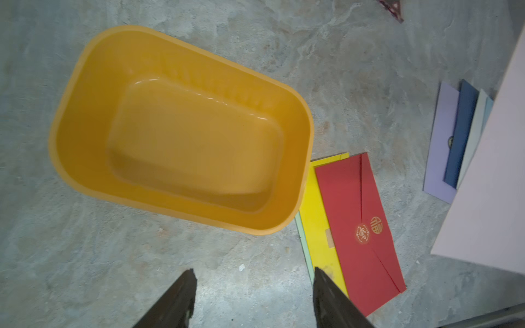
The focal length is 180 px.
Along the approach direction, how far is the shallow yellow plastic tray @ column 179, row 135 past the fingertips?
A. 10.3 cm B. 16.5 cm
B. 16.5 cm
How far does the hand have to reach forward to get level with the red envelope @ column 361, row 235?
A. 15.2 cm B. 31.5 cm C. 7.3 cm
A. 15.2 cm
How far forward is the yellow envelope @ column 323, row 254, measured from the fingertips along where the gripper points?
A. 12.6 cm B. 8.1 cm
A. 12.6 cm
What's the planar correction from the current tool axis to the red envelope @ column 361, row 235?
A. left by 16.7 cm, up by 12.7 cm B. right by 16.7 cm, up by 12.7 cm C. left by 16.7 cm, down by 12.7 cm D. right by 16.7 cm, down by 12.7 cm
D. right by 16.7 cm, down by 12.7 cm
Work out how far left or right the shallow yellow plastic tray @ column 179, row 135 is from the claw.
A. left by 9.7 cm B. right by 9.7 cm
A. left by 9.7 cm
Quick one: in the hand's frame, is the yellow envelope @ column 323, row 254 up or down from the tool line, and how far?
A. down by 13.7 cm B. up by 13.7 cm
A. down by 13.7 cm
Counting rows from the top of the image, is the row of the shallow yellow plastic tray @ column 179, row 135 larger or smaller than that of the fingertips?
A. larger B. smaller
B. smaller
